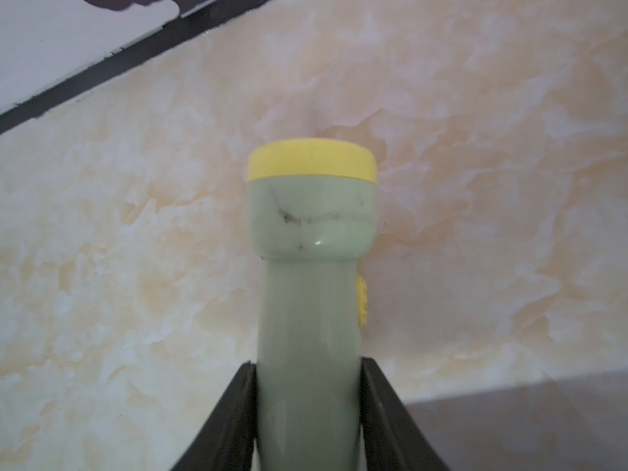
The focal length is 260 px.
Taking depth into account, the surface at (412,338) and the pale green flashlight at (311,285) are 63 mm apart.
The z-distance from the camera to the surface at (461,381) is 111 mm.
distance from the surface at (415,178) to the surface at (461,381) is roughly 83 mm
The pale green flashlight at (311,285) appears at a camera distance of 82 mm.
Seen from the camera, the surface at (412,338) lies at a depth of 117 mm.
